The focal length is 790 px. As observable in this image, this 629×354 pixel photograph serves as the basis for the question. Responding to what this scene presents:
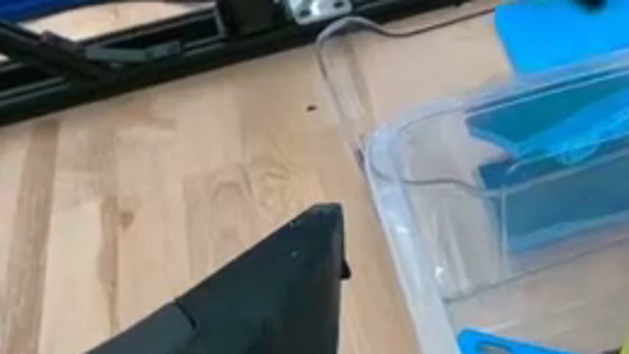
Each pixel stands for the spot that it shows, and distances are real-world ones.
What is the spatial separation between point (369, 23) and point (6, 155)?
312 mm

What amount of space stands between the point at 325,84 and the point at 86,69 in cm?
19.7

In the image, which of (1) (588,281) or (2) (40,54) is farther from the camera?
(2) (40,54)

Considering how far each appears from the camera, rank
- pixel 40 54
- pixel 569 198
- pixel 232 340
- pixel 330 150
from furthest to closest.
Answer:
pixel 40 54, pixel 330 150, pixel 569 198, pixel 232 340

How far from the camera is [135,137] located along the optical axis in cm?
64.0

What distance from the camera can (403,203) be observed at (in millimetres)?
327

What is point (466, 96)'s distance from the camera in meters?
0.369

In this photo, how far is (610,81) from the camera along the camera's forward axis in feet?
1.208

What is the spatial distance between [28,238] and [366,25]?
315mm

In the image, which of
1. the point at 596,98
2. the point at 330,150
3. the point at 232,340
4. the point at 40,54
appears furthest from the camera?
the point at 40,54

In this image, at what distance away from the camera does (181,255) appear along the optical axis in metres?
0.537

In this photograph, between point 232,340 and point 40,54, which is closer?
point 232,340

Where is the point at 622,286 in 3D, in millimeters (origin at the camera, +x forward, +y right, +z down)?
(442, 178, 63)

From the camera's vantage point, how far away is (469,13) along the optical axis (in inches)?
26.67

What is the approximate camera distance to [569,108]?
37.5 centimetres

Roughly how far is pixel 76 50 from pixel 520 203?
409mm

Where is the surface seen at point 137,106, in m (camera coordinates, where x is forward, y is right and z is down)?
(0.670, -0.142, -0.060)

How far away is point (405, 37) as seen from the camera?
671mm

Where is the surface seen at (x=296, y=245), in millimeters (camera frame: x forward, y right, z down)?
(92, -2, 8)

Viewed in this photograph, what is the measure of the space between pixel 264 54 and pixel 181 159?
0.135 metres

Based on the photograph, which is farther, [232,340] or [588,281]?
[588,281]

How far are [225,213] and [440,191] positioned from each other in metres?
0.202

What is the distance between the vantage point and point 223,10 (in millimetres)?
679
